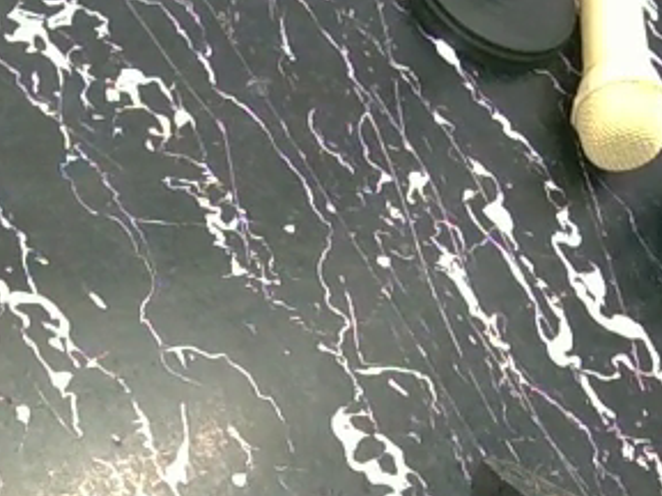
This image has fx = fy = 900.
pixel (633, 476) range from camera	44.3 centimetres.
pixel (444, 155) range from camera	49.5 centimetres.
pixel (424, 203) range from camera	47.2 centimetres.
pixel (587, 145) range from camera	51.9 centimetres.
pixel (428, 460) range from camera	40.0 centimetres.
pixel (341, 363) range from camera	40.5 centimetres.
